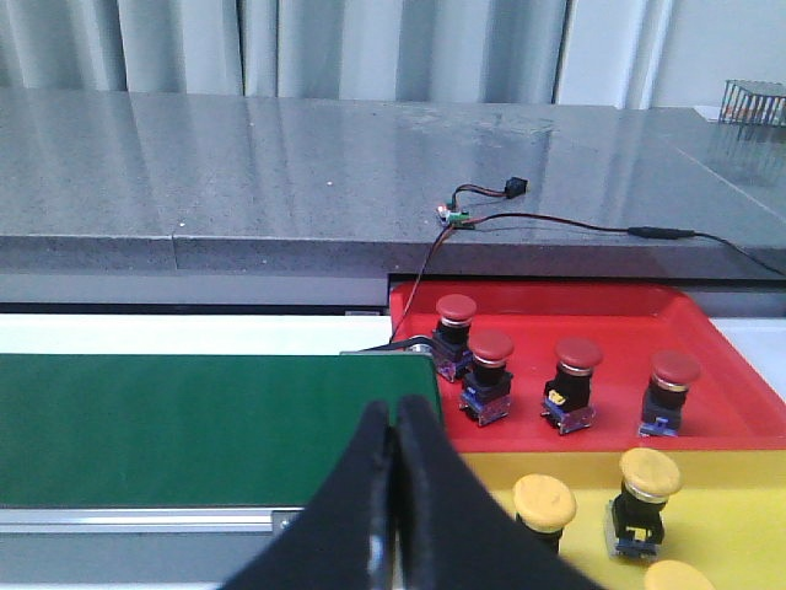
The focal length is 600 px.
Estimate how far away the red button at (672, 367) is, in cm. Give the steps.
Real span ≈ 3.4 cm
Edge pixels: (653, 367), (699, 367)
Span in pixels = 699 − 653 = 46 px
Distance from the camera = focal length × real span / span in pixels = 600 × 3.4 / 46 = 44.3 cm
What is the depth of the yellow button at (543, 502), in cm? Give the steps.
Real span ≈ 3.6 cm
Edge pixels: (515, 502), (575, 502)
Span in pixels = 575 − 515 = 60 px
Distance from the camera = focal length × real span / span in pixels = 600 × 3.6 / 60 = 36.0 cm
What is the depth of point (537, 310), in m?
0.673
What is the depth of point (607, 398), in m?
0.554
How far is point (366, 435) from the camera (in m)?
0.096
